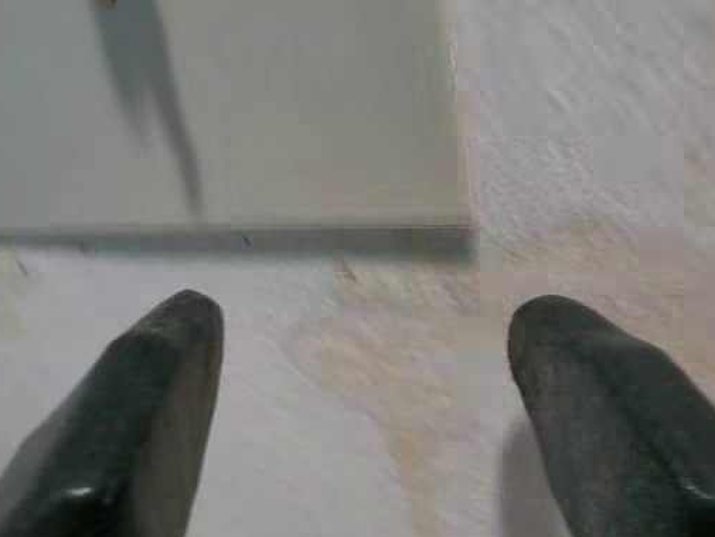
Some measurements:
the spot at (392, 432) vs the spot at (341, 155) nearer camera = The spot at (341, 155).
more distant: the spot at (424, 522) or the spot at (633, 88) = The spot at (424, 522).
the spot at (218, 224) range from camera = 14 cm.
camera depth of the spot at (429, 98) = 11 cm.
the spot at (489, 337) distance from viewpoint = 12 cm.
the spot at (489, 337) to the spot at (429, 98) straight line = 5 cm.
